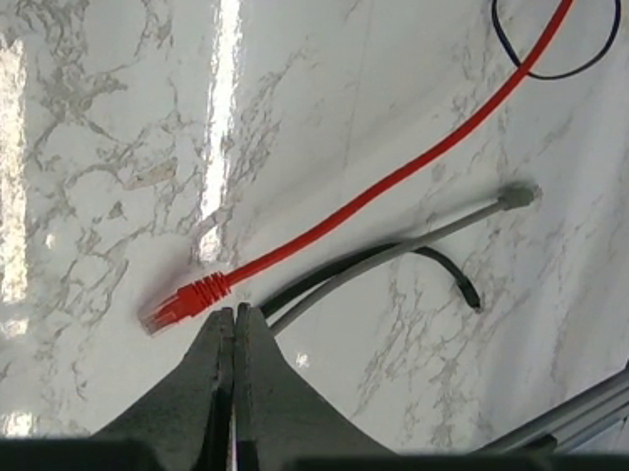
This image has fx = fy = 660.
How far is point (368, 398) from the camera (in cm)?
45.0
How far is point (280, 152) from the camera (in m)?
0.32
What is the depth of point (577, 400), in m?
0.70
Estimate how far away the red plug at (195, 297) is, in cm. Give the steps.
Physical span ~ 4.6 cm
Opposite edges: (142, 324), (228, 281)
Span in the image = sqrt((228 - 142)**2 + (324 - 281)**2) = 96 px
Depth = focal length * physical span / span in the image = 660 * 4.6 / 96 = 31.6 cm
